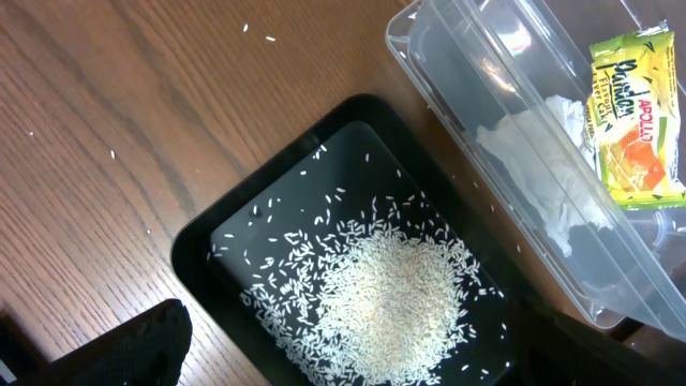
Query: How far is the snack wrapper from the end of the gripper fingers (cm)? Tell me briefly.
Result: Around 28.3 cm, I'd say.
